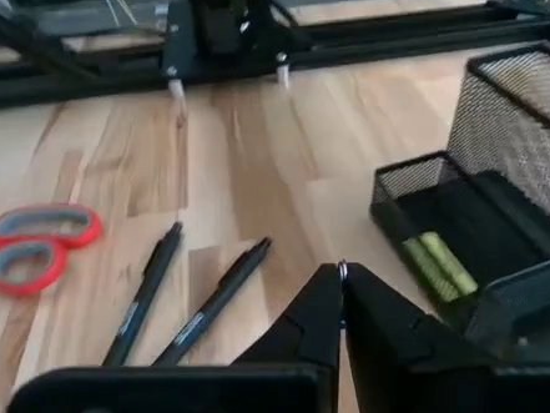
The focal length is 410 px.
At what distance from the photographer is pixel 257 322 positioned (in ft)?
0.740

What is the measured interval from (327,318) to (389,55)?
1.381 feet

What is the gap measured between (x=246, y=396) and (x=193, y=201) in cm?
27.1

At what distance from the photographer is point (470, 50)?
436mm

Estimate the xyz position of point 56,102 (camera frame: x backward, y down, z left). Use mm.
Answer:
(-417, -103, 215)

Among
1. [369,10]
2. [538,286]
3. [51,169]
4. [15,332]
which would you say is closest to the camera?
[538,286]

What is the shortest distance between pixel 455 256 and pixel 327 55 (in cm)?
27.6

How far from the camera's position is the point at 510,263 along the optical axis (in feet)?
0.732

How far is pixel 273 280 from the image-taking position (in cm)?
24.4

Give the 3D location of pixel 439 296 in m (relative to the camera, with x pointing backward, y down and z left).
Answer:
(-0.219, 0.050, -0.092)

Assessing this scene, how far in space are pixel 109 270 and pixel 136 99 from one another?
0.213 metres

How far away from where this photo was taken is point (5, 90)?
410 mm

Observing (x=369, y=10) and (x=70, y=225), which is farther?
(x=369, y=10)

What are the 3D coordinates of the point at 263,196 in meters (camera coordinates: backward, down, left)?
(-0.297, -0.007, 0.007)

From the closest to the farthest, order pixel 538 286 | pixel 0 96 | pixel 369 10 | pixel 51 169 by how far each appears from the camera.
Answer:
pixel 538 286 < pixel 51 169 < pixel 0 96 < pixel 369 10

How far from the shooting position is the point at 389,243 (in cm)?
25.5

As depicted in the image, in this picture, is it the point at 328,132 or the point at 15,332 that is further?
the point at 328,132

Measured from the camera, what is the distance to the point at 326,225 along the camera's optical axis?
272mm

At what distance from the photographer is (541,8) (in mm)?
452

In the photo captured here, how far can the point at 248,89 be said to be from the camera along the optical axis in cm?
41.1

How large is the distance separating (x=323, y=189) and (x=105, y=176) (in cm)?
17.2

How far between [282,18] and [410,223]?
29.0 cm
